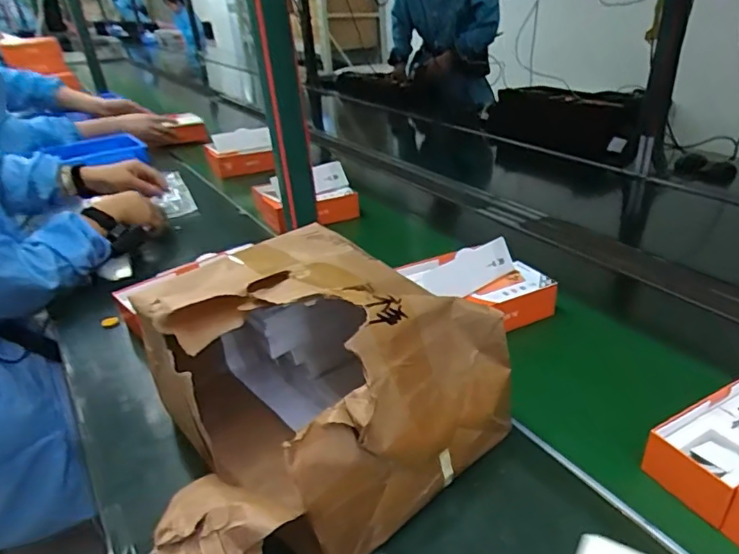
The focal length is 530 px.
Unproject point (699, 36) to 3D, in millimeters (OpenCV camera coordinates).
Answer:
(780, -567, 1212)

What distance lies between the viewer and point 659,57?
1279mm

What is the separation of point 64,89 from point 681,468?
187.2 cm

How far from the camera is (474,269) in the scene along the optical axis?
29.33 inches

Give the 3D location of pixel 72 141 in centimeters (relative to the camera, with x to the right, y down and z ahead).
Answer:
(-76.6, -34.9, 156.9)

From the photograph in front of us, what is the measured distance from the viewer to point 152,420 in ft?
2.115

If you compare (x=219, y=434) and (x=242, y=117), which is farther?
(x=242, y=117)

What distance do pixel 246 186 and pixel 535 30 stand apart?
0.958 meters

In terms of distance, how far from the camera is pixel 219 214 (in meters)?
1.218

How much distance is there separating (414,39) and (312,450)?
2325mm

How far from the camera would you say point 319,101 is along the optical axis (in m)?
2.682

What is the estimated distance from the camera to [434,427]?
1.559 feet

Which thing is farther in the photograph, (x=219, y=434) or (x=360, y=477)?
(x=219, y=434)

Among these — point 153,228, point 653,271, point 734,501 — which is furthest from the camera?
point 153,228

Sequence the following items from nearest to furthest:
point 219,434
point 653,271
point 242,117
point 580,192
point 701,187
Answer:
point 219,434 < point 653,271 < point 701,187 < point 580,192 < point 242,117

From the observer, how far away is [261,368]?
690 millimetres

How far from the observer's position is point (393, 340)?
45.1cm

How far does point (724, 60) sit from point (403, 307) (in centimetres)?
127.1

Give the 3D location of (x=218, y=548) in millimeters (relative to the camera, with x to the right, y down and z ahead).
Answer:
(-103, 189, 374)

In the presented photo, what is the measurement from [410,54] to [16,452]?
2.134 m

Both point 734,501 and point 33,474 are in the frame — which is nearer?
point 734,501

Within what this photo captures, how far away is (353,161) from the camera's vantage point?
1677mm

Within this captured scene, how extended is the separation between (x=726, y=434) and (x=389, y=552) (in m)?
0.351
